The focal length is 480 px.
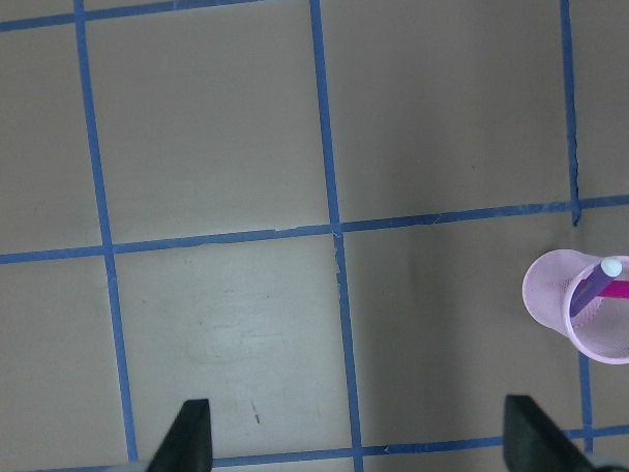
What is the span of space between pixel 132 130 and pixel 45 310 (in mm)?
213

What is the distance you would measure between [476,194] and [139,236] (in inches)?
13.79

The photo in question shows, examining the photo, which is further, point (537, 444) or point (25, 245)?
point (25, 245)

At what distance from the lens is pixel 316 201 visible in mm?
492

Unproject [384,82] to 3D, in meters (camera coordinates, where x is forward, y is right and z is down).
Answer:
(0.481, 0.070, -0.154)

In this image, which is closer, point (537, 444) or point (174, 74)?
point (537, 444)

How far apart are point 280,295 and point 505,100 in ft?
0.985

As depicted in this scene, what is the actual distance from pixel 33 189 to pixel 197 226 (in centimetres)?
17.7

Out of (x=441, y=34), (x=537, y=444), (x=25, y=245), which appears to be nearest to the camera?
(x=537, y=444)

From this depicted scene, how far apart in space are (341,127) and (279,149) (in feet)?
0.219

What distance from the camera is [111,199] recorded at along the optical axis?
501 mm

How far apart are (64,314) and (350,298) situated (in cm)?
30.4

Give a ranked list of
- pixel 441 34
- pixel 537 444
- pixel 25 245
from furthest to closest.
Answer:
1. pixel 25 245
2. pixel 441 34
3. pixel 537 444

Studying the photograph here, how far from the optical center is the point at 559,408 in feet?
1.629

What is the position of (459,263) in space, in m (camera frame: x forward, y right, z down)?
(0.490, 0.149, 0.028)

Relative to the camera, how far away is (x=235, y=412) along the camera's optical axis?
20.13 inches

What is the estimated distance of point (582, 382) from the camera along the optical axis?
0.493m

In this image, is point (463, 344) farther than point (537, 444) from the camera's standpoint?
Yes

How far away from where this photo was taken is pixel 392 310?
0.497 metres

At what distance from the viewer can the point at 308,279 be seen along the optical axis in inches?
19.61

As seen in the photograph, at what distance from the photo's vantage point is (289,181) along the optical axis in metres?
0.492

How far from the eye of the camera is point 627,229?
1.578ft

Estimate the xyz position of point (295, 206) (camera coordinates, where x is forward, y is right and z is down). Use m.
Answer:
(0.493, -0.020, -0.030)
